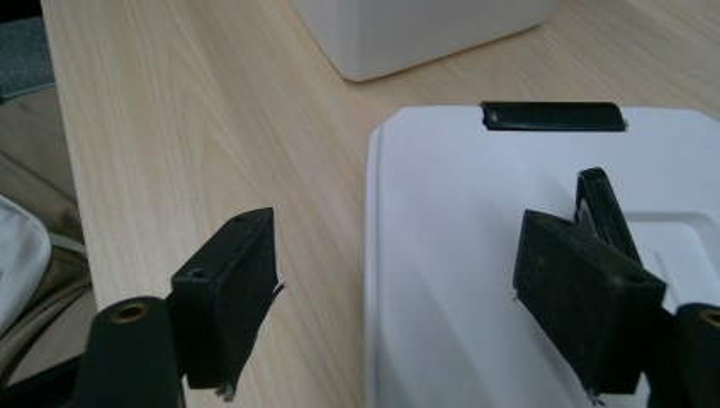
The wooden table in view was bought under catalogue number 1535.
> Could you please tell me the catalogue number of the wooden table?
The wooden table's catalogue number is 1535.
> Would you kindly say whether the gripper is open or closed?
Open
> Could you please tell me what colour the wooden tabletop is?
Light brown
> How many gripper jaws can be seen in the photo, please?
Two
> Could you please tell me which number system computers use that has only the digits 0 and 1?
Binary
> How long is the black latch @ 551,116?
Approx. 6.8 cm.
